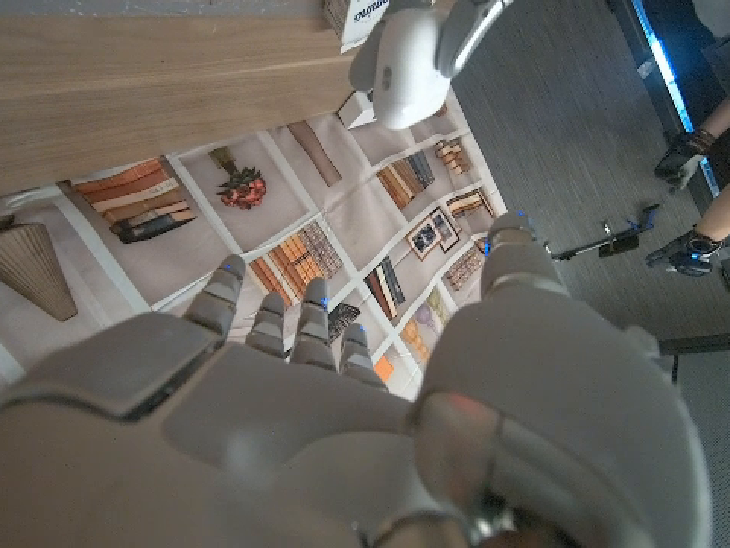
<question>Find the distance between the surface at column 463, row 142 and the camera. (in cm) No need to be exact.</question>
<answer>Around 105 centimeters.</answer>
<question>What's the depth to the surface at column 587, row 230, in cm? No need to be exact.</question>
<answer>Around 171 centimeters.</answer>
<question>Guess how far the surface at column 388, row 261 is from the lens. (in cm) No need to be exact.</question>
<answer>Around 78 centimeters.</answer>
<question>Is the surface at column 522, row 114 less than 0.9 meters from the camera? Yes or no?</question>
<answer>No.</answer>
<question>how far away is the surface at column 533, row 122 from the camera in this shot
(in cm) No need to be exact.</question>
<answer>Around 168 centimeters.</answer>
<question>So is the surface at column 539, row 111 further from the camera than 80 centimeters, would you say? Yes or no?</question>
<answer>Yes.</answer>
